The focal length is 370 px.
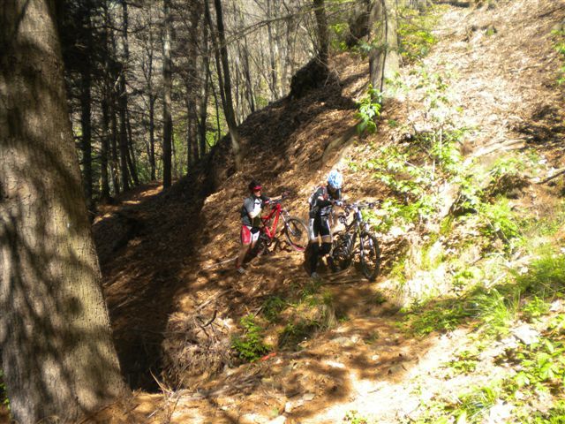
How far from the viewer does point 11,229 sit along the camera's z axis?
2.79 m

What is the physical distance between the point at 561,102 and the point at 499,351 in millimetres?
6616

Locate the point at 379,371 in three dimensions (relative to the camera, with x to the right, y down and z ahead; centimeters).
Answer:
(93, 154, 354)

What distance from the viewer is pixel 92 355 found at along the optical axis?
119 inches

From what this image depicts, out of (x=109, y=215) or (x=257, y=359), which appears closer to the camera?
(x=257, y=359)

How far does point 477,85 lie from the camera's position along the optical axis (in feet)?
30.6

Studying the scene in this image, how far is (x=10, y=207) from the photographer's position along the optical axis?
2.79 m

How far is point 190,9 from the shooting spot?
13266 mm

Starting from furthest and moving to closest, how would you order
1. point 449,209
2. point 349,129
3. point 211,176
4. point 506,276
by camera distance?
1. point 211,176
2. point 349,129
3. point 449,209
4. point 506,276

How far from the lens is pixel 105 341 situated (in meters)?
3.15

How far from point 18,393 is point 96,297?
86cm

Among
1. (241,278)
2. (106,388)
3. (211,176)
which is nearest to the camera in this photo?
(106,388)

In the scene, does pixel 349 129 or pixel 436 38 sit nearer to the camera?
pixel 349 129

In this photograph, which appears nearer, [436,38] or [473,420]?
[473,420]

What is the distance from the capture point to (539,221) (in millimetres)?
5141

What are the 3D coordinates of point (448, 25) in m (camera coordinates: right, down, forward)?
(6.85, -7.73, 15.21)

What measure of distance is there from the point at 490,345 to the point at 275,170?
31.5 feet

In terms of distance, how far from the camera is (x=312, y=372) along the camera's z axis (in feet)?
11.9

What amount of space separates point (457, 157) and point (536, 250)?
163 centimetres

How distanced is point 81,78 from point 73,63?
805 millimetres

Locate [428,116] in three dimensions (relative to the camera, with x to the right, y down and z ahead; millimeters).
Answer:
(2919, -1914, 7344)

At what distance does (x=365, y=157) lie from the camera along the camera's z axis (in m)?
8.77

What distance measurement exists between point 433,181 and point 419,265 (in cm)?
136
